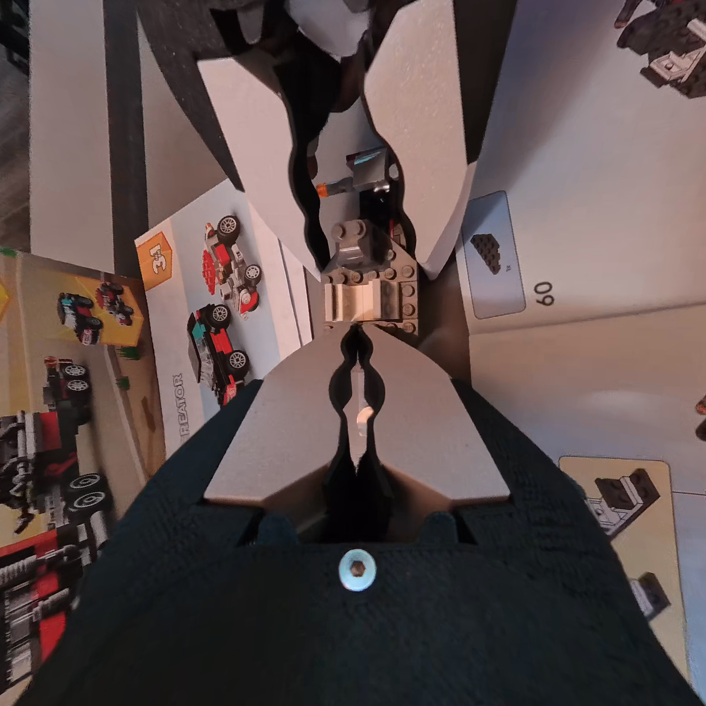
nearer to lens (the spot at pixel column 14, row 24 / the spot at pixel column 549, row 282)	the spot at pixel column 549, row 282
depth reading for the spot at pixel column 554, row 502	6.2 centimetres
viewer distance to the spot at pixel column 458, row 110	8.9 centimetres
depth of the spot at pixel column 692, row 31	11.2 centimetres
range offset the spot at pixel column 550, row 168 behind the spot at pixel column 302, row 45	2.3 centimetres
